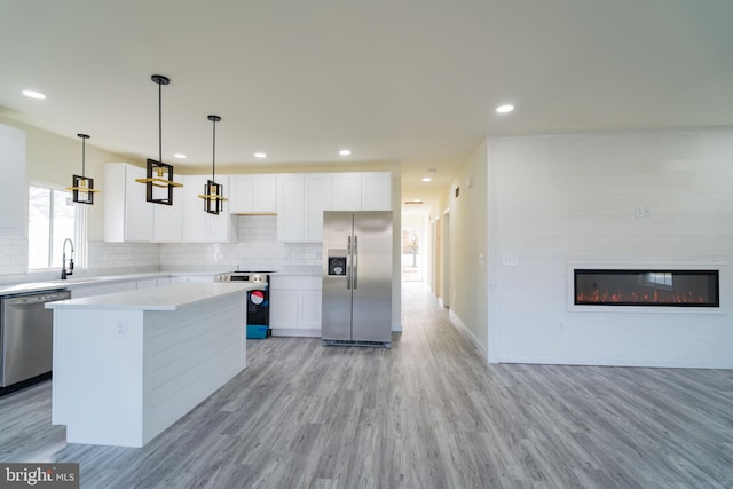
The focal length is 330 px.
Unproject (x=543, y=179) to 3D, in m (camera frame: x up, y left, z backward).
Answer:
(0.76, -2.06, -3.81)

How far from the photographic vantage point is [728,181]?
363 centimetres

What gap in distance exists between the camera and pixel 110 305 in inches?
82.9

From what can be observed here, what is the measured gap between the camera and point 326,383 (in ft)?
10.6

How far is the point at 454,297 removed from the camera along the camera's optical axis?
20.3ft

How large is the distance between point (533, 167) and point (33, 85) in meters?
4.88

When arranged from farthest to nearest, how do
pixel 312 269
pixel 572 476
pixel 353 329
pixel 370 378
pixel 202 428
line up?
1. pixel 312 269
2. pixel 353 329
3. pixel 370 378
4. pixel 202 428
5. pixel 572 476

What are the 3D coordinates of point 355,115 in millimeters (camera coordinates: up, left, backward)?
(1315, 111, -3314)

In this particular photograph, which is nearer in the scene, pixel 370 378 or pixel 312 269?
pixel 370 378

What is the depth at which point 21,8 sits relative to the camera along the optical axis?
6.08ft

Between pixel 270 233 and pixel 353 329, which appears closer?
pixel 353 329

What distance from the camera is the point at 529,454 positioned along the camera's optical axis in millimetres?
2129

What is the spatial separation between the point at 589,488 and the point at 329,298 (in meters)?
3.26

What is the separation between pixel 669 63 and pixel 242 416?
164 inches

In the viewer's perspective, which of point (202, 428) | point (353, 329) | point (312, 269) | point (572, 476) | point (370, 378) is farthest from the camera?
point (312, 269)

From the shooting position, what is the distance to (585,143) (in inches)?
148

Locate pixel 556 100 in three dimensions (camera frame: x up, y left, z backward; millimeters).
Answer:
(1307, -1717, -2955)

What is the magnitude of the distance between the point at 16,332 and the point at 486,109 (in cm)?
486

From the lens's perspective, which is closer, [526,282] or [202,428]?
[202,428]

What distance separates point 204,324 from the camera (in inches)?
112

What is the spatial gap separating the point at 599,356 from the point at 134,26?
5154mm

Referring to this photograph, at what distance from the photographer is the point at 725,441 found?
2.27 m

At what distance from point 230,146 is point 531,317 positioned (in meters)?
4.33
